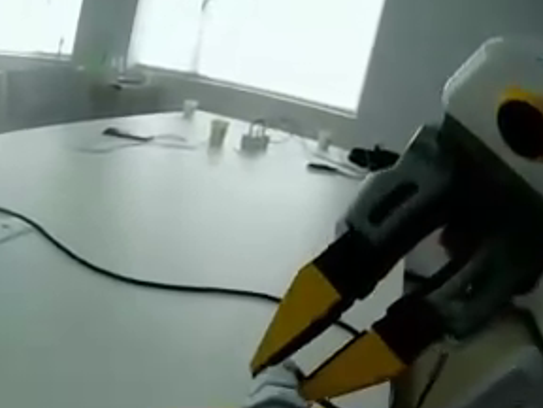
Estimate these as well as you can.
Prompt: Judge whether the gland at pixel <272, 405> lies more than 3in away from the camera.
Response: yes

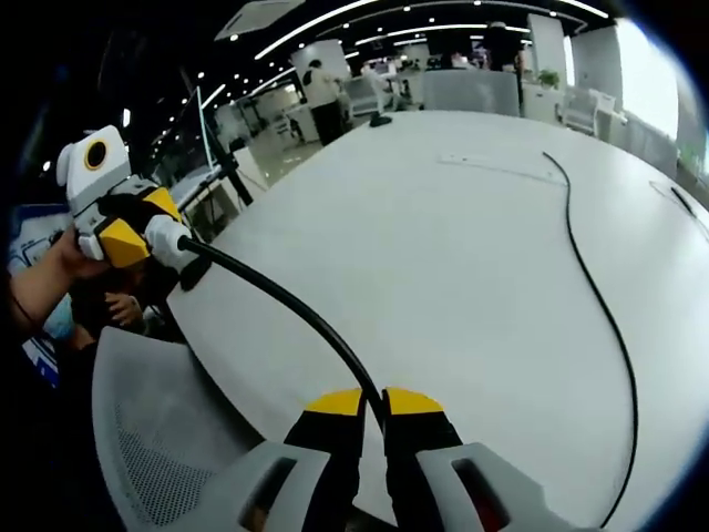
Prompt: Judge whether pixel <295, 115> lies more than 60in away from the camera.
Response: yes

